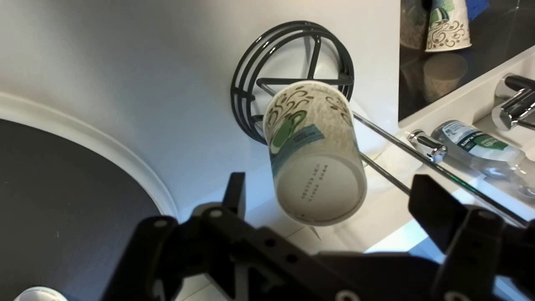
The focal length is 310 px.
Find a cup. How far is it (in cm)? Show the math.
Position in the image: (309, 132)
Opposite edges: (271, 162), (357, 144)
Size in the image = √((357 - 271)² + (162 - 144)²) = 88 px
True size ≈ 6.0 cm
Depth = focal length × true size / size in the image = 310 × 6.0 / 88 = 21.1 cm
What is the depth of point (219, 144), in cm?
38.7
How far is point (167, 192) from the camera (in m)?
0.380
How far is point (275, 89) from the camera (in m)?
0.371
